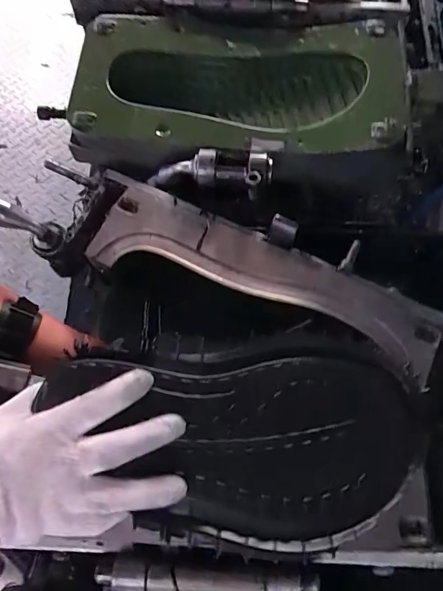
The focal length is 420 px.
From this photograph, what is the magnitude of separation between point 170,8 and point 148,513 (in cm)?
51.6

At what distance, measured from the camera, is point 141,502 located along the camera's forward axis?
11.34 inches

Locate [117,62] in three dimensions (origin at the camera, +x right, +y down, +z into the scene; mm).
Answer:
(-114, -255, 464)

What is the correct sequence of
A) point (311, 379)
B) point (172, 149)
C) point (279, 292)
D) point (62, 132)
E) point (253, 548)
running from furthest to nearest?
point (62, 132)
point (172, 149)
point (279, 292)
point (311, 379)
point (253, 548)

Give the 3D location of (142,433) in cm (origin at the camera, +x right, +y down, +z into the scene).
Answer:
(-5.4, 9.5, 29.2)

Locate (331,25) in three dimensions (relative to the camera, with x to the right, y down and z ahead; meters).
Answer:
(0.125, -0.305, 0.479)

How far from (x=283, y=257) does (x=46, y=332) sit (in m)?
0.236

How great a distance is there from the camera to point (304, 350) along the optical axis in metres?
0.344

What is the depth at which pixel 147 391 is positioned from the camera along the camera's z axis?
31.9 cm

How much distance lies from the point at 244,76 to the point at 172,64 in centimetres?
8.4

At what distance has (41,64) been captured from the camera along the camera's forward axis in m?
1.451

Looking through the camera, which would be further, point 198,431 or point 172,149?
point 172,149

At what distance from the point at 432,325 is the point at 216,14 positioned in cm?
40.8

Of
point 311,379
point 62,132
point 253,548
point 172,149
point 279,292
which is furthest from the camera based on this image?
point 62,132

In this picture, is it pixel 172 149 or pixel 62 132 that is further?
pixel 62 132

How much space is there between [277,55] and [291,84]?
3.6cm

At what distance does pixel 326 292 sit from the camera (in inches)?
15.08

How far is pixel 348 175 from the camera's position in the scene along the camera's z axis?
0.450 metres

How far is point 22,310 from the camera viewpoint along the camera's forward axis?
15.39 inches

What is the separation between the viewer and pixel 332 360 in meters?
0.346

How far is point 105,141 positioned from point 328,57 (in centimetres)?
26.2

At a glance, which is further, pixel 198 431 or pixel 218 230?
pixel 218 230

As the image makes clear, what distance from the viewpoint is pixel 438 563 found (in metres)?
0.321
